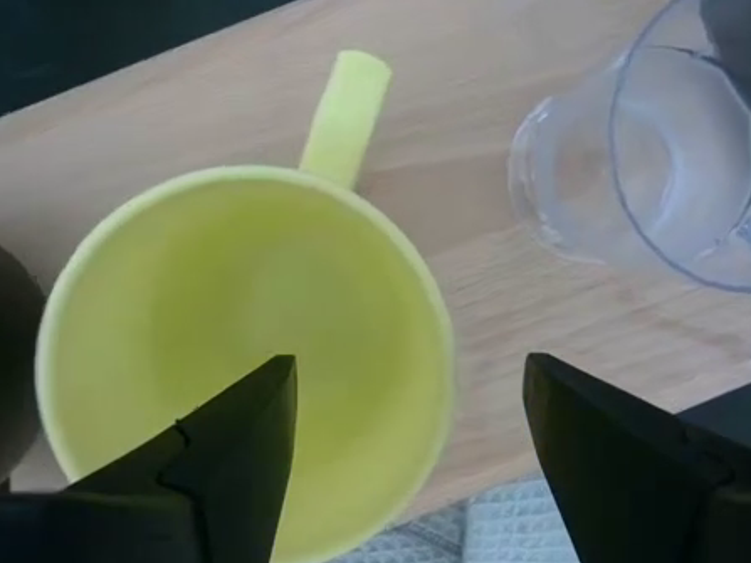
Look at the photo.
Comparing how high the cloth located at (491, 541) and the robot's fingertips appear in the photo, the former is lower.
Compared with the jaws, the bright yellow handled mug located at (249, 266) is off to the left.
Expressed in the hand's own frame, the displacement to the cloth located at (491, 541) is 43 millimeters to the right, 123 millimeters down and 82 millimeters forward.
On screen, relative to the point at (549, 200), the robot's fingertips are lower.
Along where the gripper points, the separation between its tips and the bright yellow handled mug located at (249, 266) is 57 millimeters.
